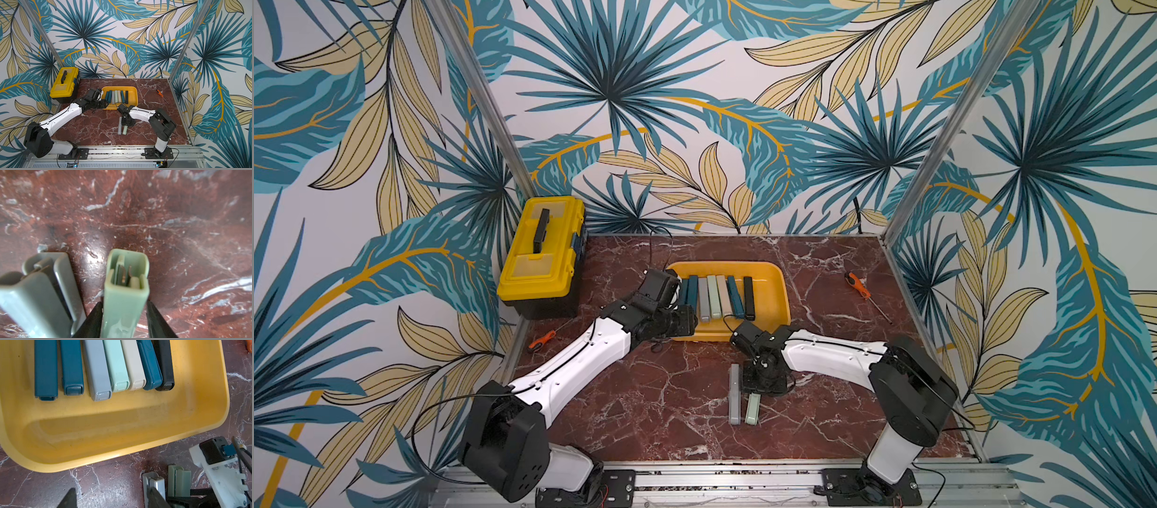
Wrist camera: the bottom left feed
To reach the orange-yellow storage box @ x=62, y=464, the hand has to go left.
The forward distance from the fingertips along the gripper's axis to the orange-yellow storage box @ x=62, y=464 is 1.9 inches.
